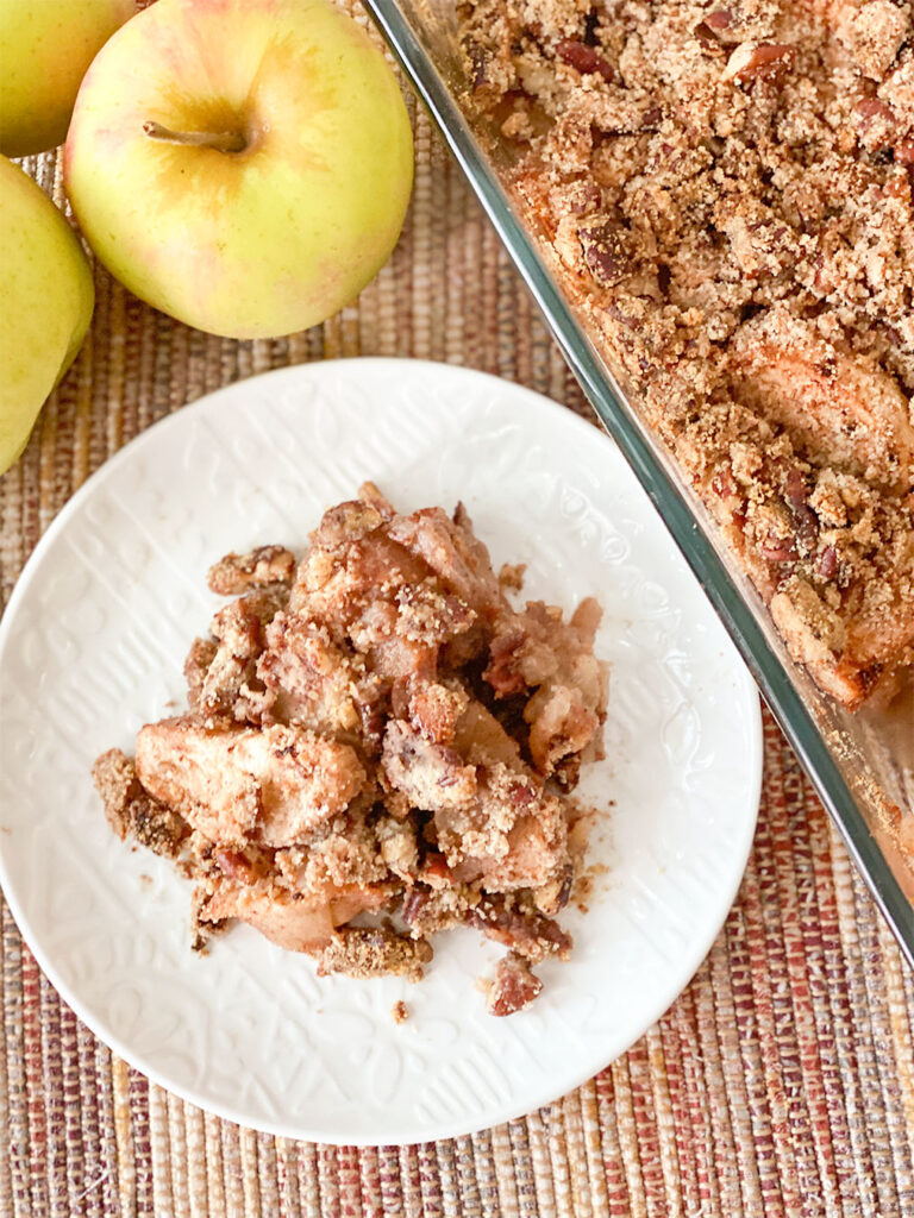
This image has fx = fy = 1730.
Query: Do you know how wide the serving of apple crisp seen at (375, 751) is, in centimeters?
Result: Around 9.9 cm across.
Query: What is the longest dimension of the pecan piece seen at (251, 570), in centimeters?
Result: That's around 2.0 cm.
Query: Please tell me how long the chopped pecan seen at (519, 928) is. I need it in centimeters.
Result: It measures roughly 2.3 cm.
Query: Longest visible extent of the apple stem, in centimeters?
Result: 2.0 cm or so.
